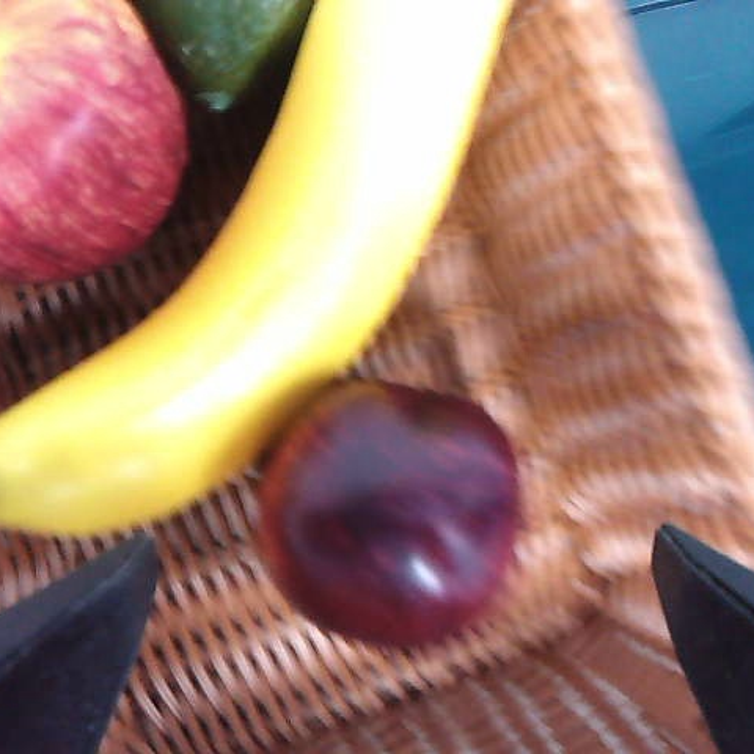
<question>Suppose the plum gets packed so it sits right over the yellow banana. In the photo, does the plum move right or left?</question>
<answer>Left.</answer>
<question>From the camera's view, is it untrue that the red apple is not to the right of the plum?</question>
<answer>No.</answer>
<question>Relative to the gripper in the camera image, which side does the red apple leave unoccupied, right or left?</question>
<answer>Right.</answer>
